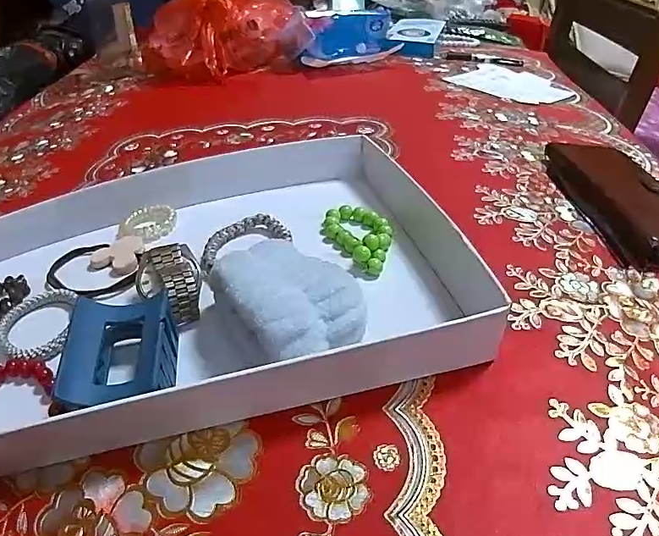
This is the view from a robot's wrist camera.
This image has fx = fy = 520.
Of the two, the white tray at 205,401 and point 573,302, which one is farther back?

point 573,302

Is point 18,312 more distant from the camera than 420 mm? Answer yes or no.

no

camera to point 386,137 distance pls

46.6 cm

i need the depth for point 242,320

22.4 cm

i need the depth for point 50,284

30.0 cm

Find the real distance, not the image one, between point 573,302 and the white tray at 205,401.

20.7 cm

